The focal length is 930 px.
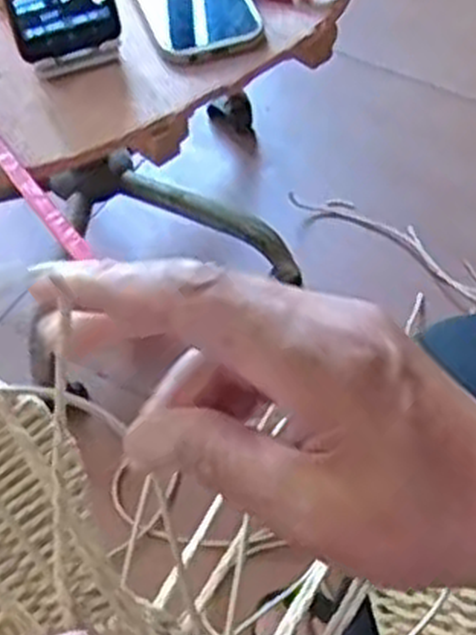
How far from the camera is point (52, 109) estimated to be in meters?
0.672

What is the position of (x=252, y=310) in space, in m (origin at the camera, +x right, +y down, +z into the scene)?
(0.004, -0.002, 0.265)

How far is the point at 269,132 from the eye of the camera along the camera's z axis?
1186 millimetres

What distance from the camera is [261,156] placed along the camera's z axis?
1.180m

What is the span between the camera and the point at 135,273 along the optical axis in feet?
0.905

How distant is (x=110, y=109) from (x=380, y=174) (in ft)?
1.738

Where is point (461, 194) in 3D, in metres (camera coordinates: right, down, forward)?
(0.270, -0.148, 1.104)

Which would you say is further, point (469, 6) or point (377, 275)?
point (469, 6)

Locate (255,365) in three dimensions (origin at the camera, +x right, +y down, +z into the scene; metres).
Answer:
(0.005, 0.014, 0.267)

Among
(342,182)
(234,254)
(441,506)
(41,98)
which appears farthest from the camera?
(342,182)

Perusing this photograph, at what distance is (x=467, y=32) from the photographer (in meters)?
1.230

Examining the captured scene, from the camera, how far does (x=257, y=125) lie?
1.190m

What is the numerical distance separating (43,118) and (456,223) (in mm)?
575

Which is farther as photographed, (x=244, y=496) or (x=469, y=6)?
(x=469, y=6)

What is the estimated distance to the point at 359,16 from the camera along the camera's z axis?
51.33 inches

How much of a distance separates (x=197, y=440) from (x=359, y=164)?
88.6 cm

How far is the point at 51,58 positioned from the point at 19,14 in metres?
0.040

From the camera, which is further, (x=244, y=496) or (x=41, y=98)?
(x=41, y=98)

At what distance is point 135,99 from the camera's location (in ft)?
2.193

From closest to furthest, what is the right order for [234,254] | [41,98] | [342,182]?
[41,98] < [234,254] < [342,182]

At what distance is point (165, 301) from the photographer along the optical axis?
10.54 inches

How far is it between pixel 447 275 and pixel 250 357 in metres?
0.817

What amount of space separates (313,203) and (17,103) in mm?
523
